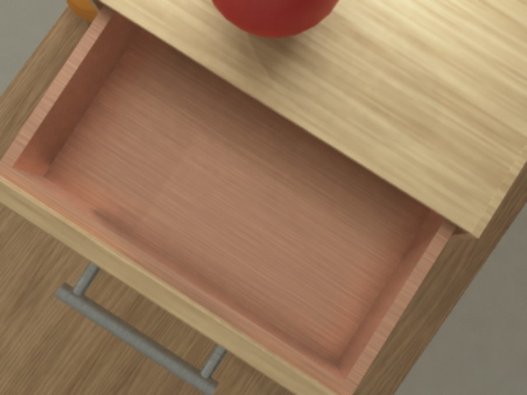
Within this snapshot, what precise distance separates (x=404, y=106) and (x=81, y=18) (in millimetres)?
514

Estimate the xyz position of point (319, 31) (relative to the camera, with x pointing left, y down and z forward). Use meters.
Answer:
(-0.032, -0.095, 0.409)

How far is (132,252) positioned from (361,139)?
15.0 centimetres

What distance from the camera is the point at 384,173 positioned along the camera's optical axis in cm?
40.3

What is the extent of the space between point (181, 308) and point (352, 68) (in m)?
0.168

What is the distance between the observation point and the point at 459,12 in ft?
1.342

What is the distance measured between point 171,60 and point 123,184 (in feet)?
0.300

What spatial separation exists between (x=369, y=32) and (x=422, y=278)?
0.481 feet

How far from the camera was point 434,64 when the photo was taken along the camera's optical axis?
407 millimetres

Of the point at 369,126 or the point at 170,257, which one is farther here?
the point at 170,257

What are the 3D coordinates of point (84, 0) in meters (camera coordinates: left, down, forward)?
(0.195, -0.215, 0.776)

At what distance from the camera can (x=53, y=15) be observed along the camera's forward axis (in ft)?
5.789

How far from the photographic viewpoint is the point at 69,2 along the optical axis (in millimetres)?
789

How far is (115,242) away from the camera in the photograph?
423 mm

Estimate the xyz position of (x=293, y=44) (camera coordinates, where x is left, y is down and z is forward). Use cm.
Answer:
(-1.7, -8.8, 40.9)

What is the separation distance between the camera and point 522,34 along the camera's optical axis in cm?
40.8

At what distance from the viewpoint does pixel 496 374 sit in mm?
1693

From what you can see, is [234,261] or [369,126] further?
[234,261]

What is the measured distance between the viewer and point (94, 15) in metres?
0.788

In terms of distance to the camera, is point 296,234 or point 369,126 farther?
point 296,234

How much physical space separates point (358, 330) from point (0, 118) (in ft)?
1.794
